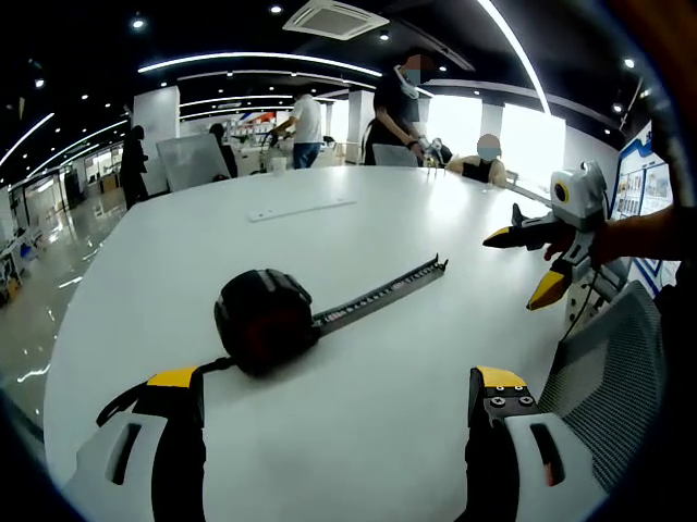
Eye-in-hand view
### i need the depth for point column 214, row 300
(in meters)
0.265

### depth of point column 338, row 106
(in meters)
5.526

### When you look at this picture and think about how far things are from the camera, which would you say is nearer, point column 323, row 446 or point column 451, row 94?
point column 323, row 446

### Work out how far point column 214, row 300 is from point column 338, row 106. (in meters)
7.051

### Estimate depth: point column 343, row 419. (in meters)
0.158

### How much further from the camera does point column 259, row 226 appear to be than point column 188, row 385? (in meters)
0.394

